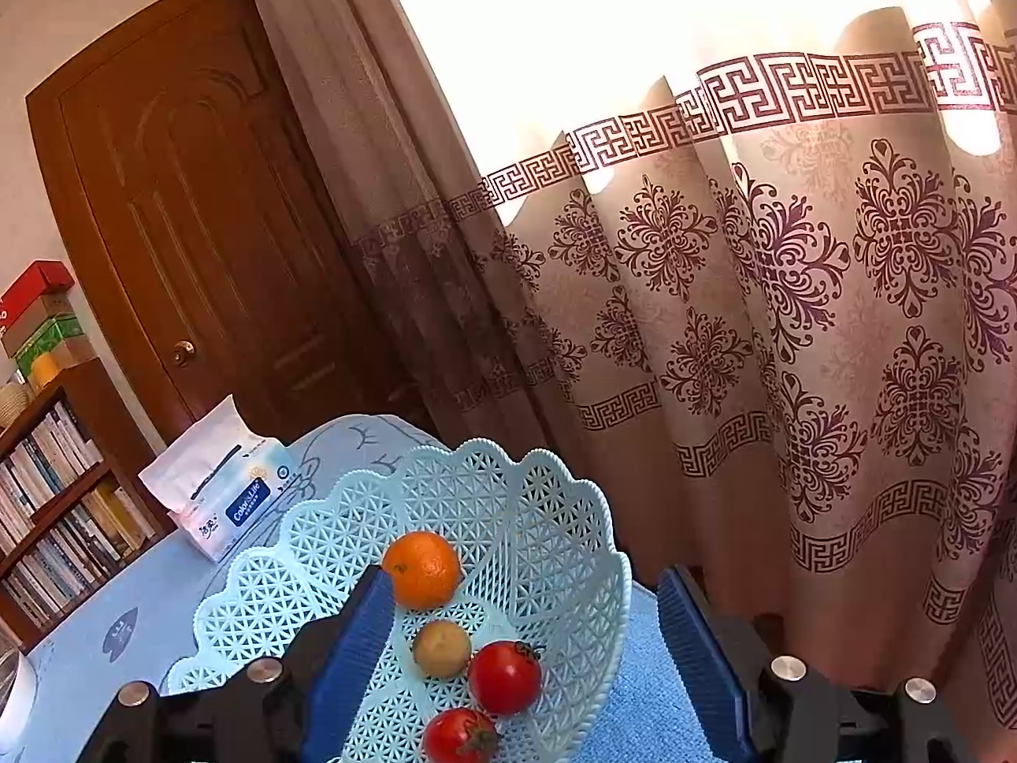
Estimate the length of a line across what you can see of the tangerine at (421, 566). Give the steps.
Actual span ≈ 3.8 cm
Edges: (408, 532), (437, 605)
Span in pixels = √((437 - 408)² + (605 - 532)²) = 79 px
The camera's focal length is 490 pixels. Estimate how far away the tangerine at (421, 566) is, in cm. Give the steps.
Distance from the camera = focal length × actual span / span in pixels = 490 × 3.8 / 79 = 23.6 cm
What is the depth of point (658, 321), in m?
0.515
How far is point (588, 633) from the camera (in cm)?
16.4
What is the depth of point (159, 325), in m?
1.067
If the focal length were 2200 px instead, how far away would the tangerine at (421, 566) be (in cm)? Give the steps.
Distance from the camera = focal length × actual span / span in pixels = 2200 × 3.8 / 79 = 105.8 cm
